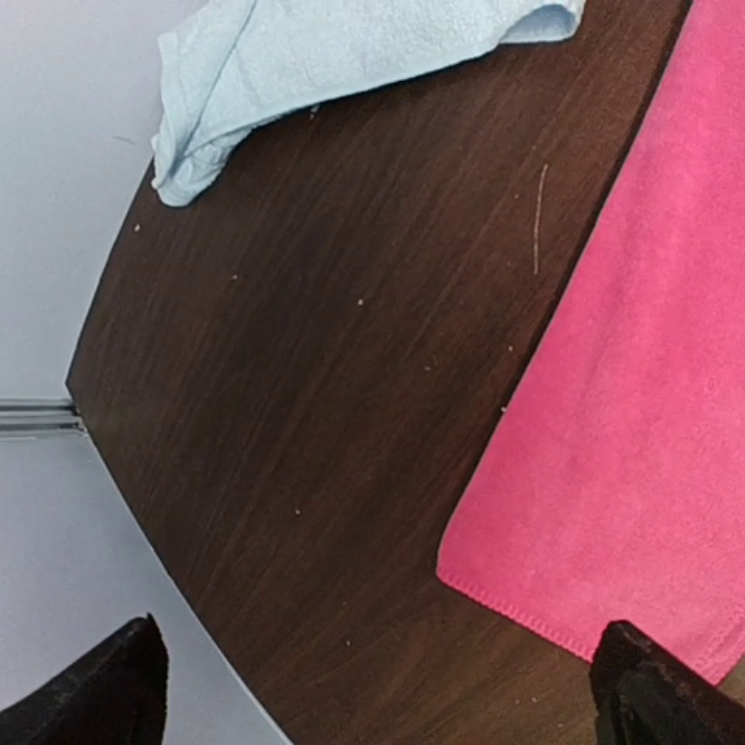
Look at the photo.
How far forward, along the gripper's axis, is the magenta towel @ (668, 466) from the tips of the jaws (cm)? Format: JSON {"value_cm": 9.8}
Is the tool tip left of the pale blue towel @ (247, 62)? Format: JSON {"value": false}
The gripper must shift which way to line up with the magenta towel @ (668, 466), left or right? Format: JSON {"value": "right"}
